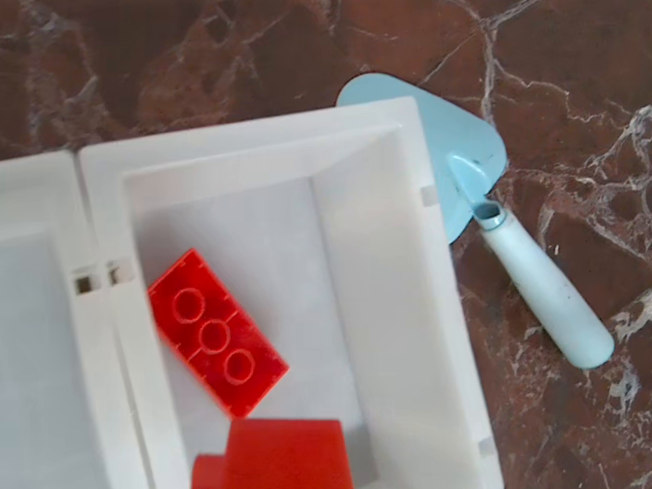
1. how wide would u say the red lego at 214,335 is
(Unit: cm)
3.1 centimetres
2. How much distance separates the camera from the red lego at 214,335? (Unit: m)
0.217 metres
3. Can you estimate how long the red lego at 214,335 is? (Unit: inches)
2.5 inches
